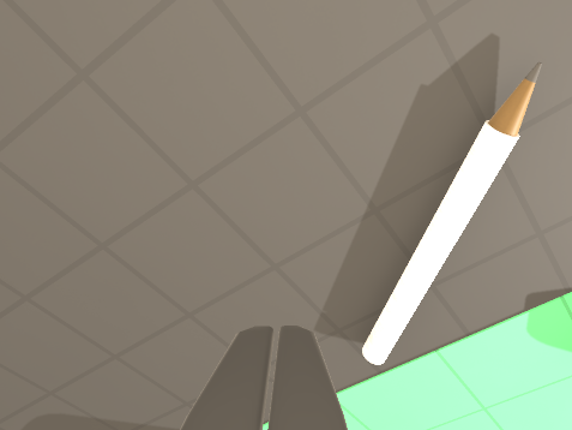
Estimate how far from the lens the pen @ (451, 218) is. 13.9 cm
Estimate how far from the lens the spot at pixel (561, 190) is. 14.2 cm
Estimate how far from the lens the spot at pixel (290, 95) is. 12.9 cm
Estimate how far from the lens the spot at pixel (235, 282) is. 17.1 cm
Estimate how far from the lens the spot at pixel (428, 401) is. 21.0 cm
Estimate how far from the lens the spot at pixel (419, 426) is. 22.3 cm
